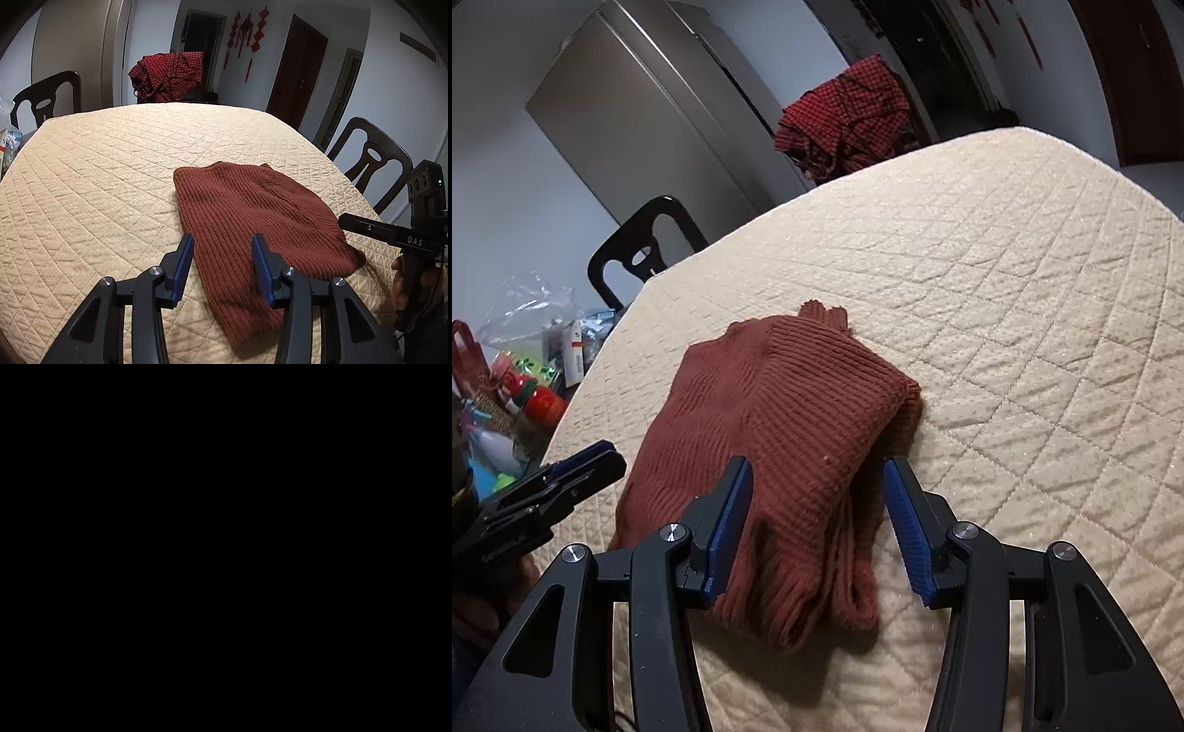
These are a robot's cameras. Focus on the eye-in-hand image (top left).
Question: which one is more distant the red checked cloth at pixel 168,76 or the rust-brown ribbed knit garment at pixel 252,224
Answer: The red checked cloth.

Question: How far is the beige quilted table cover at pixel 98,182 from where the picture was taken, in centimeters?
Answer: 21.4 centimeters.

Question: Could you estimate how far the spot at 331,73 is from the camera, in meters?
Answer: 1.913 meters.

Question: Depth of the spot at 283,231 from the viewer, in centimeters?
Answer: 16.7 centimeters.

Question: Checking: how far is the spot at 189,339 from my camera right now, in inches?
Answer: 4.2 inches.

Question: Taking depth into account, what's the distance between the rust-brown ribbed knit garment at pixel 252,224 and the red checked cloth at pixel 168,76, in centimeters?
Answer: 111.4 centimeters.

